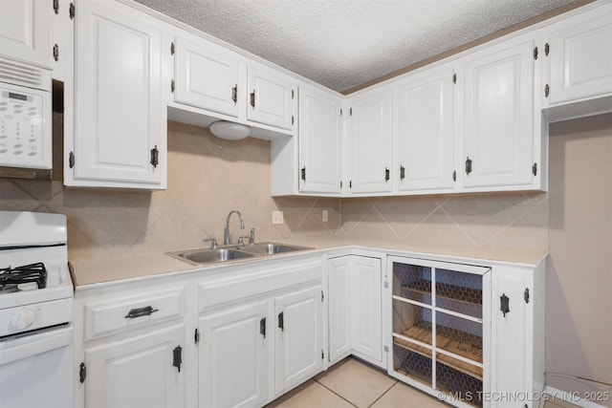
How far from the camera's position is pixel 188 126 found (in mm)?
1949

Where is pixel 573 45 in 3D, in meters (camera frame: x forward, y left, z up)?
(1.50, -1.43, 0.85)

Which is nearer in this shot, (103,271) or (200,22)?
(103,271)

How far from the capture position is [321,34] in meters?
1.91

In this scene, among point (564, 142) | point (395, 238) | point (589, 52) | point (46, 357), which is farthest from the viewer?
point (395, 238)

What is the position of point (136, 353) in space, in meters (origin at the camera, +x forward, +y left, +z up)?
(1.19, 0.72, -0.63)

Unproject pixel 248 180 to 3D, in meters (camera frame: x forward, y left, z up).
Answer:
(2.28, 0.47, 0.19)

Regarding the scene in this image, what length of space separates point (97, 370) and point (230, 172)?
4.64 feet

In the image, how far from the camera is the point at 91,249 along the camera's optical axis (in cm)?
157

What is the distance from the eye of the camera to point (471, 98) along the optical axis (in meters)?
1.85

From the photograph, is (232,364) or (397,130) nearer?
(232,364)

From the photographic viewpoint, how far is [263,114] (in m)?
1.98

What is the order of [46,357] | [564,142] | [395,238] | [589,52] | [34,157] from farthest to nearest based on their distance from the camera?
[395,238] > [564,142] > [589,52] > [34,157] > [46,357]

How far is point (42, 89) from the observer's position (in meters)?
1.14

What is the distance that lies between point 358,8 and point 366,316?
2.02 metres

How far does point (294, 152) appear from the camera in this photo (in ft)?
7.29

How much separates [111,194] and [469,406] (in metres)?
2.39

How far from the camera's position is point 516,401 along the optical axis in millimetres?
1431

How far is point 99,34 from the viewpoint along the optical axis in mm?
1338

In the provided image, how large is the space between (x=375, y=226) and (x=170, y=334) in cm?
197

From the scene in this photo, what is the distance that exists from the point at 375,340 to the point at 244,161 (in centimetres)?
166

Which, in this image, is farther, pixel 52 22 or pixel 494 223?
pixel 494 223

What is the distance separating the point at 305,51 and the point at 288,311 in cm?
186
